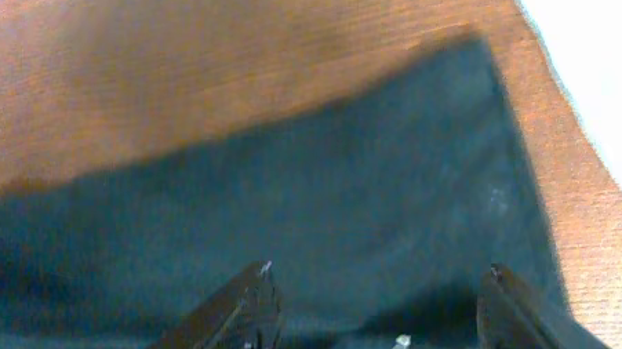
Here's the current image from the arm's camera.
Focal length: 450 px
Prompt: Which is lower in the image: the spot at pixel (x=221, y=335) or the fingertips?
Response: The spot at pixel (x=221, y=335).

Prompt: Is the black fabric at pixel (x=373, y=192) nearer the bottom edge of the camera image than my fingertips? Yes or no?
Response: No.

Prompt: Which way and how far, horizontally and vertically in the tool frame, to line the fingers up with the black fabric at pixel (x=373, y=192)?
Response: Left: 3 millimeters / down: 57 millimeters.

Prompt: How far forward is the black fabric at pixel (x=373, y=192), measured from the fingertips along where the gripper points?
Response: Approximately 121 millimeters.

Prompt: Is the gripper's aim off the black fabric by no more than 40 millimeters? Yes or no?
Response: No

